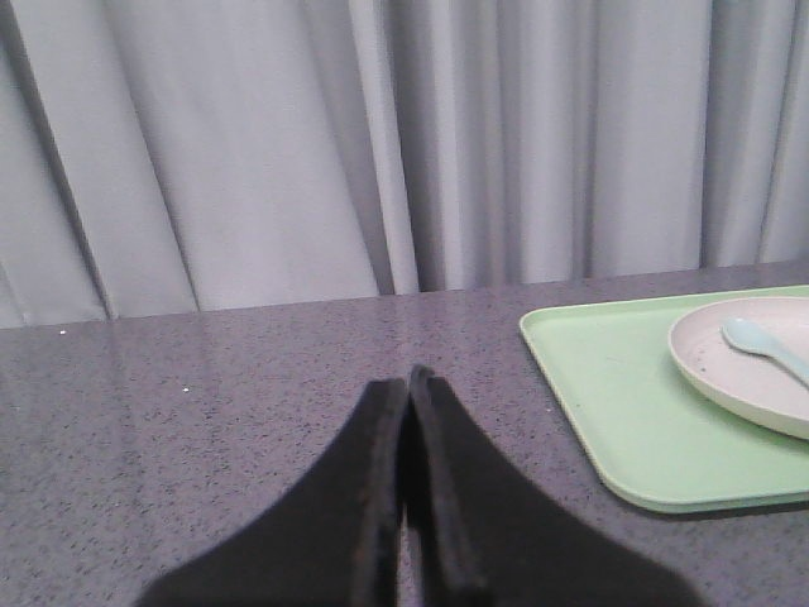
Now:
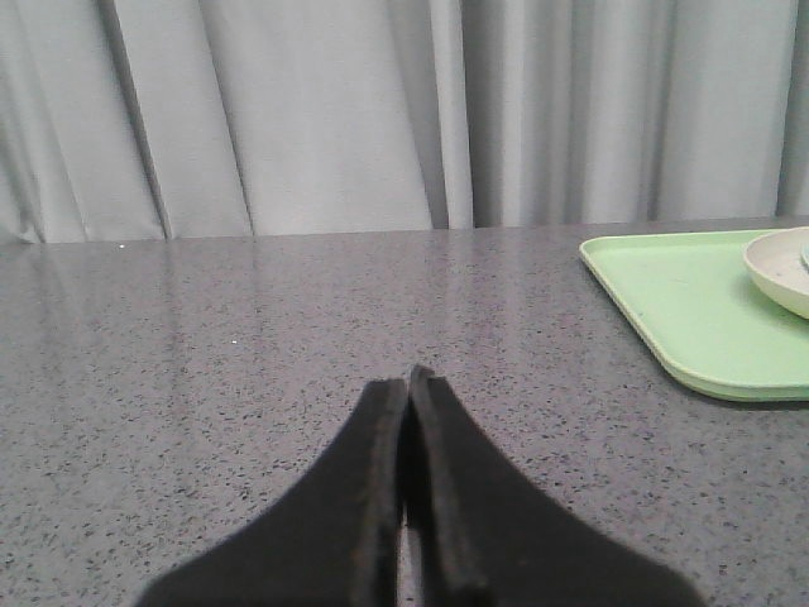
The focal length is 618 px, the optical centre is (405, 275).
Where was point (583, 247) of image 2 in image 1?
[522, 322]
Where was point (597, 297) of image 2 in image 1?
[538, 383]
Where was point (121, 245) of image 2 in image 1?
[62, 329]
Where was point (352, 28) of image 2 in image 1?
[288, 109]
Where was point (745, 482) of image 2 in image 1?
out of view
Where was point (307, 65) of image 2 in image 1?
[246, 145]
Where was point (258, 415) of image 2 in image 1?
hidden
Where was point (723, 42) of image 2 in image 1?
[643, 113]
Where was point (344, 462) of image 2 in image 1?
on the gripper
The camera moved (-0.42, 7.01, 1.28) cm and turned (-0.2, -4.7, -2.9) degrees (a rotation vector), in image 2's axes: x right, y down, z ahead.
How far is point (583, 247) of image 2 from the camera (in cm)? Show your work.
Match in image 1: (522, 322)
Lens distortion: small
Corrected for the turn = (522, 322) rotated by (0.2, 4.7, 2.9) degrees = (573, 328)
Disparity in y = 328 - 247 = 81 px
Pixels from centre = 328 - 275 = 53 px
Depth = (focal length · move down - pixels from centre · move ahead) / disparity = (618 · 7.01 - 53 · 1.28) / 81 = (4332.18 - 67.84) / 81 = 4264.34 / 81 = 52.6 cm
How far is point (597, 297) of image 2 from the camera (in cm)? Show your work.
Match in image 1: (538, 383)
Lens distortion: small
Corrected for the turn = (538, 383) rotated by (0.2, 4.7, 2.9) degrees = (586, 391)
Disparity in y = 391 - 297 = 94 px
Pixels from centre = 391 - 275 = 116 px
Depth = (focal length · move down - pixels from centre · move ahead) / disparity = (618 · 7.01 - 116 · 1.28) / 94 = (4332.18 - 148.48) / 94 = 4183.7 / 94 = 44.5 cm
